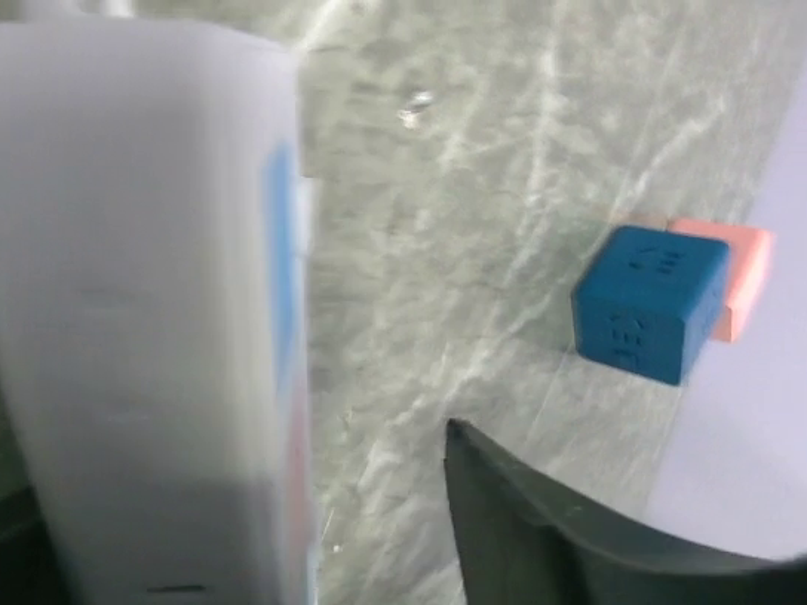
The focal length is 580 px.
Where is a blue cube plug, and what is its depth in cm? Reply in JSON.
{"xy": [647, 303], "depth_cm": 29.5}
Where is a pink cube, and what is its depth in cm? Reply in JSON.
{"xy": [749, 243], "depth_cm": 37.7}
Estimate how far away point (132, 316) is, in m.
0.068
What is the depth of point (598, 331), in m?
0.326
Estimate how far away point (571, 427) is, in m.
0.390
